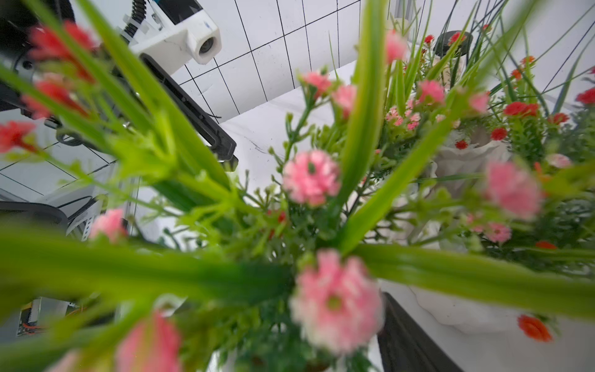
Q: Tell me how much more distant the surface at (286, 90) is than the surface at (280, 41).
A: Something like 0.075 m.
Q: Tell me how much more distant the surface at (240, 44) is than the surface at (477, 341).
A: Something like 0.258 m.
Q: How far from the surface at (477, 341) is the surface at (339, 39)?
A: Roughly 0.559 m.
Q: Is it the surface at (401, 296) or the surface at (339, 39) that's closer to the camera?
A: That's the surface at (401, 296).
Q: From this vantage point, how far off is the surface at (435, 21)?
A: Its depth is about 0.459 m.
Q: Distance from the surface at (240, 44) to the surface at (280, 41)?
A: Roughly 0.089 m in a straight line.
